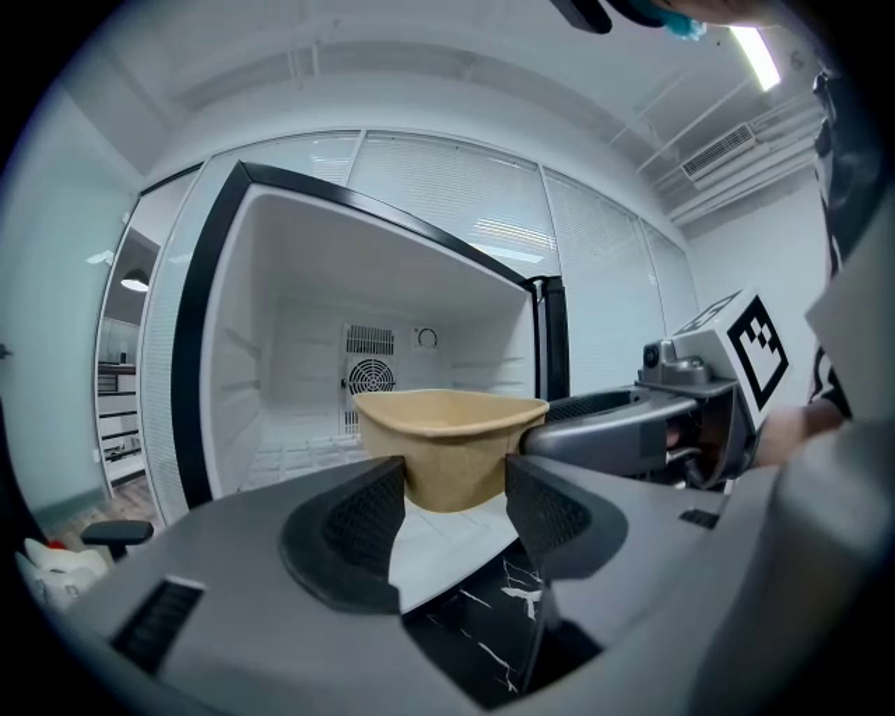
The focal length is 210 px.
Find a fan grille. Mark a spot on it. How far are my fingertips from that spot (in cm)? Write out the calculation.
Where the fingertips would meet: at (466, 453), depth ~ 11.0 cm
Fan grille: at (371, 376), depth ~ 35.5 cm
Ahead = object depth - fingertip depth = 35.5 - 11.0 = 24.5 cm
Right of the fingertips ~ -15.0 cm
Down from the fingertips ~ -1.9 cm
Distance = sqrt(ahead**2 + right**2 + down**2) = sqrt(24.5**2 + (-15.0)**2 + (-1.9)**2) = 28.8 cm
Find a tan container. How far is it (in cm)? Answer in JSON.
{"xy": [452, 438], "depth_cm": 8.5}
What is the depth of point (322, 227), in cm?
15.6
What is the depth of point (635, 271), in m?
1.183
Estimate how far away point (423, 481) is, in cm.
9.0
